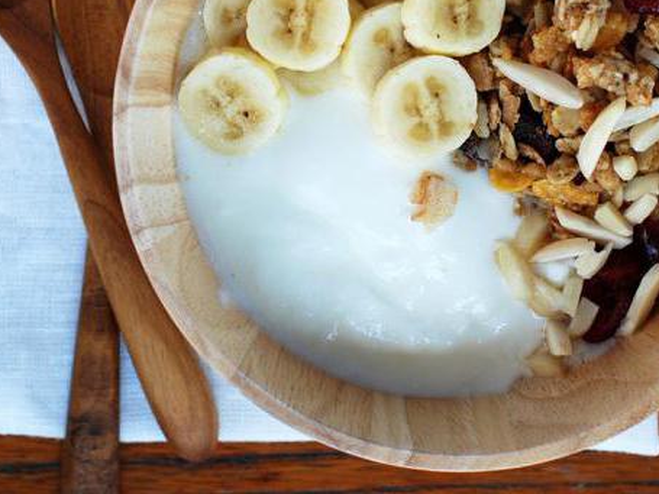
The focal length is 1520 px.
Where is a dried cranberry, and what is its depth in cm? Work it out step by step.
Position in the image: (614, 290)
Endpoints: (593, 341), (633, 245)
Apparent span = sqrt((633 - 593)^2 + (341 - 245)^2) = 104 px
Physical span ≈ 2.8 cm
Distance = focal length * physical span / apparent span = 1520 * 2.8 / 104 = 40.9 cm
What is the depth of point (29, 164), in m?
0.437
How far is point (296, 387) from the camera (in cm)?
39.7
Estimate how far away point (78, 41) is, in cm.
42.6
